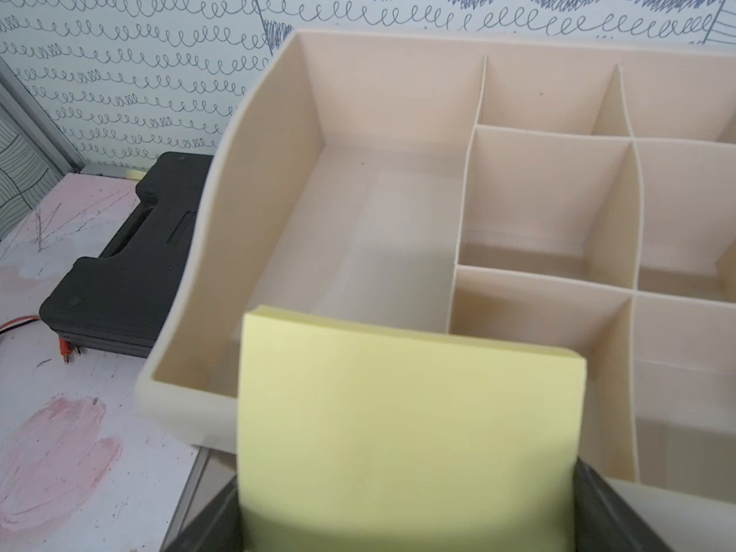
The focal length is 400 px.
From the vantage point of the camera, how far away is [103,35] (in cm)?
47.8

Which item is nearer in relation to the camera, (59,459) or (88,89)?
(59,459)

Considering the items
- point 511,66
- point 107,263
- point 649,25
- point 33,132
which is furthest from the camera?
point 33,132

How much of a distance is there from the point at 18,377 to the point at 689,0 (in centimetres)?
69.8

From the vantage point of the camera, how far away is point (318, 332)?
0.247 feet

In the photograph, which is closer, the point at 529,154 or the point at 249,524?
the point at 249,524

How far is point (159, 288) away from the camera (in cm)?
39.7

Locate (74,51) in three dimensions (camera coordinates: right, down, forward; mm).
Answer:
(-349, -252, 507)

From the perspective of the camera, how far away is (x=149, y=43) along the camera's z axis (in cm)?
46.8

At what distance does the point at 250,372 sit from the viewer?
0.079 m

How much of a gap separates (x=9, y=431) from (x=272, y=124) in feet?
1.378

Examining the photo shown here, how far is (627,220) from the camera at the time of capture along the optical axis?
0.130 metres

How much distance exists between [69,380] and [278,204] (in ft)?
1.234

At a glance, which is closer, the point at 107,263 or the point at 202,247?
the point at 202,247

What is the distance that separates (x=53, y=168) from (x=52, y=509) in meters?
0.497

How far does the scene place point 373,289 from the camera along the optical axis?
0.164m

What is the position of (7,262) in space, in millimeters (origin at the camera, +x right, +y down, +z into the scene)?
(-436, -16, 533)

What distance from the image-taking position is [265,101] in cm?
16.7

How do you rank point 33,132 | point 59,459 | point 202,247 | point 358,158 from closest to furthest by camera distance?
point 202,247 → point 358,158 → point 59,459 → point 33,132

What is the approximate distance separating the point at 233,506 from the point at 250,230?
4.02 inches

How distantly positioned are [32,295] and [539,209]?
22.39 inches

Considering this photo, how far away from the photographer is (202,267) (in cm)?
14.2

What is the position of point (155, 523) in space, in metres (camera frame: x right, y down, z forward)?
(-0.169, 0.186, 0.344)
